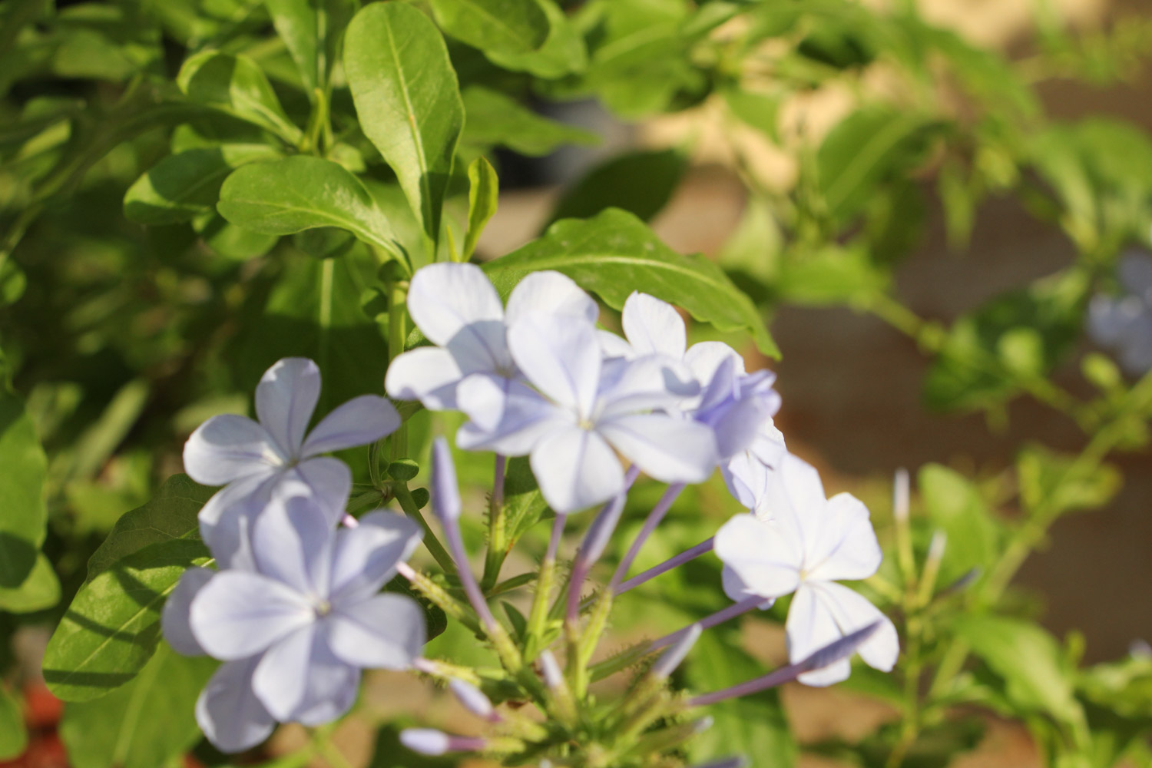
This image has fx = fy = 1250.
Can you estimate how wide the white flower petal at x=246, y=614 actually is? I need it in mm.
11 millimetres.
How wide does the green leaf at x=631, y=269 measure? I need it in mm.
16 millimetres.
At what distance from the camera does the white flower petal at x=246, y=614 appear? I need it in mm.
169 millimetres.
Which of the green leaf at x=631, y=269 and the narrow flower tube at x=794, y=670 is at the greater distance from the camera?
The green leaf.
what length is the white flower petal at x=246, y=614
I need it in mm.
16 millimetres.
